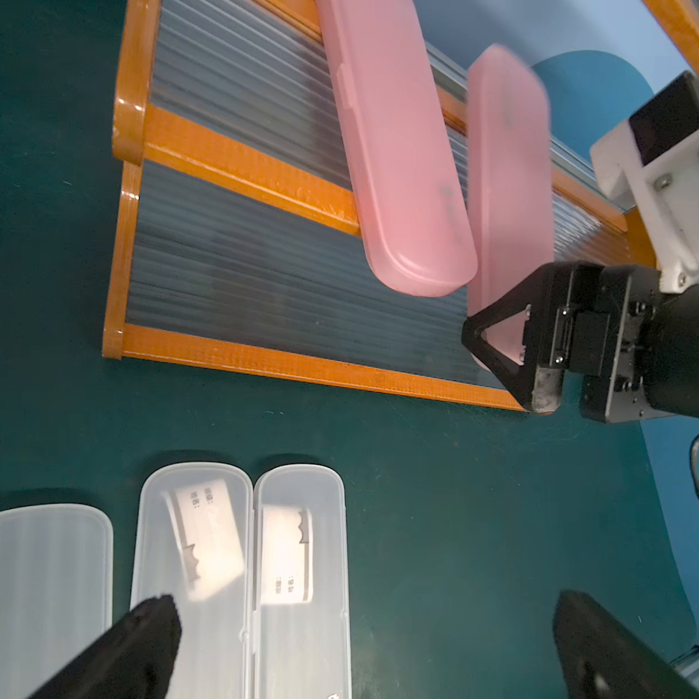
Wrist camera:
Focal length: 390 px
The gripper is lined up with the pink pencil case located at (412, 212) once it moves 0.022 m right and 0.063 m up.
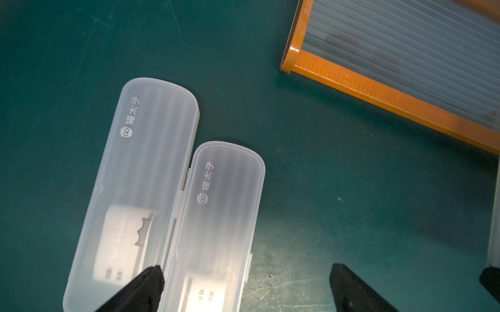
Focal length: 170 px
The gripper is lined up with the logo located at (125, 131) once it moves 0.115 m left and 0.040 m up.
